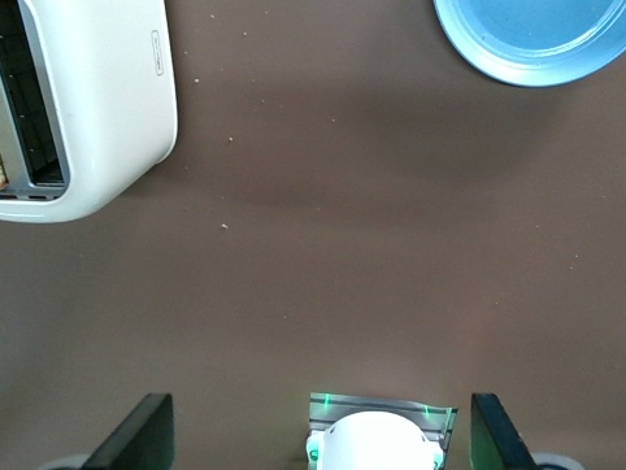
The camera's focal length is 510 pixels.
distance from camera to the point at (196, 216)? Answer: The camera is 57 centimetres from the point at (196, 216).
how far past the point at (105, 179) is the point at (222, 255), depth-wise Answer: Around 20 centimetres deeper.
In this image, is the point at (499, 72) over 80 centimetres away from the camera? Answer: no
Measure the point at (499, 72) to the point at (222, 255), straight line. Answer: I get 35 centimetres.
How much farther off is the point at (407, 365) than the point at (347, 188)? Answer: I'd say 11 centimetres.
